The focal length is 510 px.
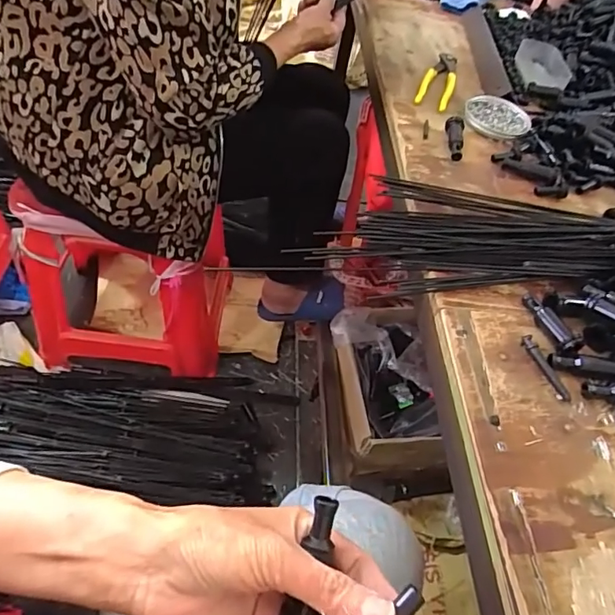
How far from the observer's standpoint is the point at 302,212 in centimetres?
113.3

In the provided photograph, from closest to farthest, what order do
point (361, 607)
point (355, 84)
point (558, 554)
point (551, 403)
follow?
1. point (361, 607)
2. point (558, 554)
3. point (551, 403)
4. point (355, 84)

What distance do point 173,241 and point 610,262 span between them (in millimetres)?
635

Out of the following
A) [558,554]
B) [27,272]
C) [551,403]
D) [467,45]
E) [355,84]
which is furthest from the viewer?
[355,84]

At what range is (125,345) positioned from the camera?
106.2 cm

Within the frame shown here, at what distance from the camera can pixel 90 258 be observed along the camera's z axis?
1.317 metres

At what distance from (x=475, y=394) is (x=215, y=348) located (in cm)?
87.9

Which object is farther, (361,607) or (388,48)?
(388,48)

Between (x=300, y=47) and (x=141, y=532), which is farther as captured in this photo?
(x=300, y=47)

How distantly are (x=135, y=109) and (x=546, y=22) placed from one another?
73.2cm

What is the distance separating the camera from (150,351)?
1.074m

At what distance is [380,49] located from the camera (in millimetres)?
766

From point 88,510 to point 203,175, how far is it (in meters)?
0.596

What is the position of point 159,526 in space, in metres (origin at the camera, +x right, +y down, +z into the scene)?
(-0.074, 0.109, 0.256)

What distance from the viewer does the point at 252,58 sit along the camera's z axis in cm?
69.9

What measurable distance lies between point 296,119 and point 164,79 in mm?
336

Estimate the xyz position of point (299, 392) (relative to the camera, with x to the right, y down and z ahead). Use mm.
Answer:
(-19, 201, 1213)

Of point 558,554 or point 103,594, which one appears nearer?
point 103,594

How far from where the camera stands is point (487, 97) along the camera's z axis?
0.696 m

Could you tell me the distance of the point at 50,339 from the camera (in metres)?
1.076

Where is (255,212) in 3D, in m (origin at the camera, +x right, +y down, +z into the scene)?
(-0.148, -0.273, 1.457)

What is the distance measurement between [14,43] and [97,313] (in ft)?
2.130

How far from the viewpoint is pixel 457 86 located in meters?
0.729
